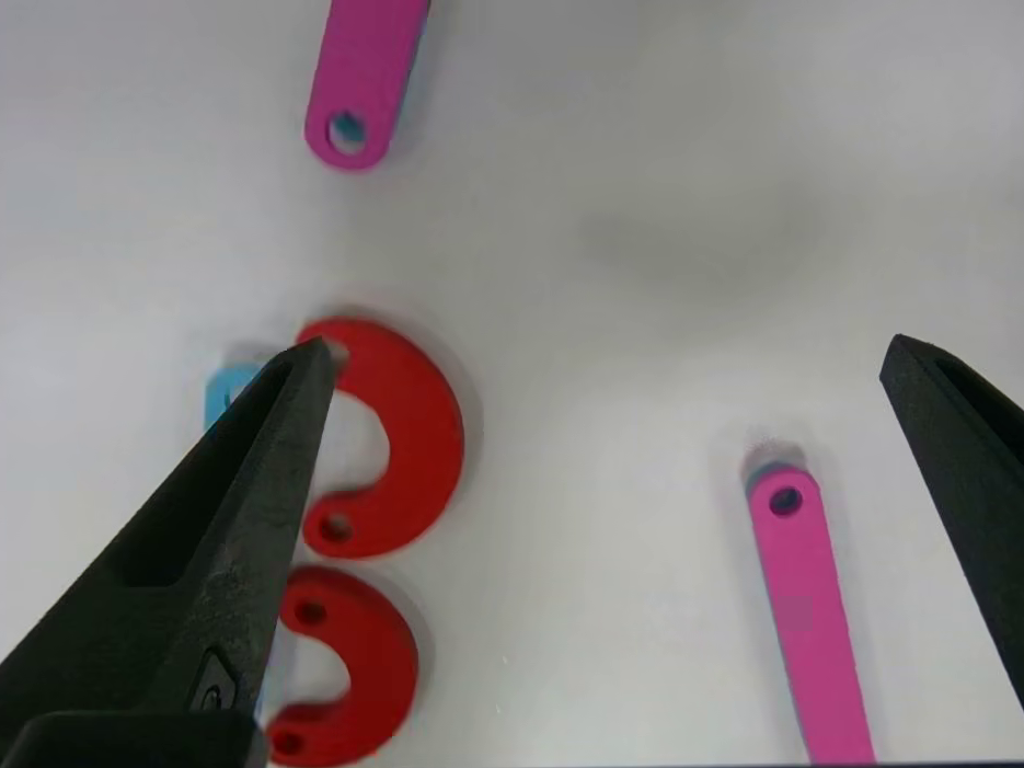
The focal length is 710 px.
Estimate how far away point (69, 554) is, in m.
0.211
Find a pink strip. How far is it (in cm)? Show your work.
Pixel: (793, 535)
Edge pixels: (776, 626), (843, 611)
Apparent size = sqrt((843 - 776)^2 + (626 - 611)^2) = 69 px
Actual size ≈ 2.1 cm
Distance = focal length * actual size / apparent size = 710 * 2.1 / 69 = 21.6 cm
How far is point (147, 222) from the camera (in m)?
0.185
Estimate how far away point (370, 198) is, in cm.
18.4
